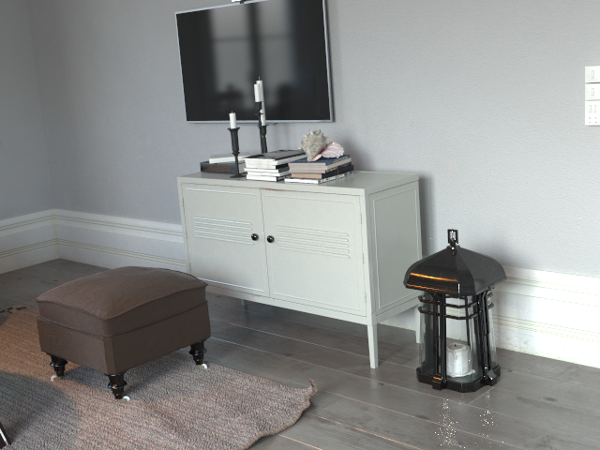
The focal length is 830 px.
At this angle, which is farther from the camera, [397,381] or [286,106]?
[286,106]

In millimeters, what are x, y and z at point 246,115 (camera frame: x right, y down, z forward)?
(-283, -570, 4333)

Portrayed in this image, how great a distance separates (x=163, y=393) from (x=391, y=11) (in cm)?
190

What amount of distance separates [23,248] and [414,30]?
3.32 m

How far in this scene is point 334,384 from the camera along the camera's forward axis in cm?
333

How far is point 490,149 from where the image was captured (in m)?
3.49

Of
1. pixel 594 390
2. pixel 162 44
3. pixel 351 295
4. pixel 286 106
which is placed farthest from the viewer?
pixel 162 44

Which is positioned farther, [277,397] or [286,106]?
[286,106]

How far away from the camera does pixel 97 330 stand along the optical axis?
10.4 feet

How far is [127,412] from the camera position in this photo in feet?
10.3

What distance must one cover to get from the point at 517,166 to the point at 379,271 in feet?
2.30

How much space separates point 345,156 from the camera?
3.67 meters

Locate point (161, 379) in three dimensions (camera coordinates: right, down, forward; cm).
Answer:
(-58, 65, 347)

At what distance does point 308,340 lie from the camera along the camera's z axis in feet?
12.6

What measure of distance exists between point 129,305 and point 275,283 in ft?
2.54

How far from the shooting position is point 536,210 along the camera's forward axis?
341 centimetres

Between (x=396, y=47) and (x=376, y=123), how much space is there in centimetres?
36

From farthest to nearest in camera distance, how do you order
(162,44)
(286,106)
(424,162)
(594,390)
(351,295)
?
(162,44)
(286,106)
(424,162)
(351,295)
(594,390)

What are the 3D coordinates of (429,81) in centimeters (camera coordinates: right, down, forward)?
(55, -62, 361)

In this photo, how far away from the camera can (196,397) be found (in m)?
3.24

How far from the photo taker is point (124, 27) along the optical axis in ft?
16.1

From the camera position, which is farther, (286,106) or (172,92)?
(172,92)

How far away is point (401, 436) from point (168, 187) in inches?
101
